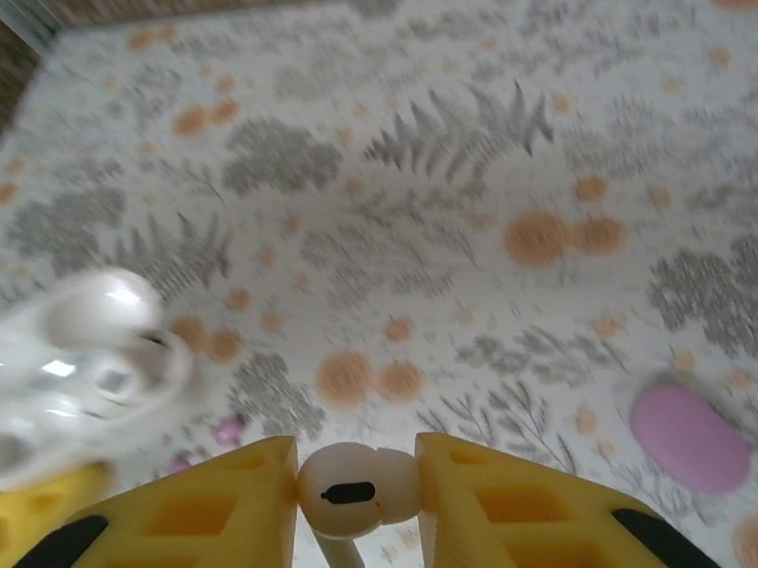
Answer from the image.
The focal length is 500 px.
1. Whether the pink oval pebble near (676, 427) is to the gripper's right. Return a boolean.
true
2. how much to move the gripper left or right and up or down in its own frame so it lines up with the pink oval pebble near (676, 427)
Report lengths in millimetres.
Go 178 millimetres to the right and 123 millimetres down.
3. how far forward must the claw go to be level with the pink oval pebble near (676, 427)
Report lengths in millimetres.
138 millimetres or so.
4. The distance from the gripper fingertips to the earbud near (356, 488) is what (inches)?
It's 0.4 inches.
